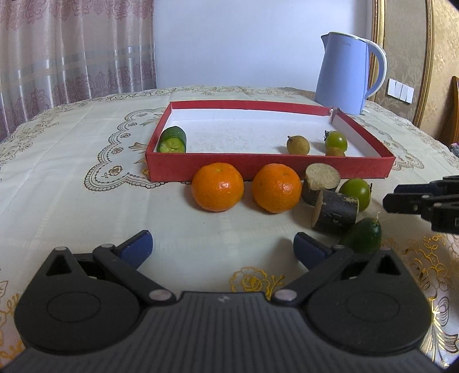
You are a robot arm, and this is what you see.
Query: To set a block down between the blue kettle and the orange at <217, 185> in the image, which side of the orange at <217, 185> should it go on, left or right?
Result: right
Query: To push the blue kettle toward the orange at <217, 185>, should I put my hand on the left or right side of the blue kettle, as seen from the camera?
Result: right
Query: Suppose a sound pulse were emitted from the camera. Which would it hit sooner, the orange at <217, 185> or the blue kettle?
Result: the orange
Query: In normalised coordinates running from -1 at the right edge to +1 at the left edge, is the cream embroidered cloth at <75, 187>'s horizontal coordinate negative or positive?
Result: positive
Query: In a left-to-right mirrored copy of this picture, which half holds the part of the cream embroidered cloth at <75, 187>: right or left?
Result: right
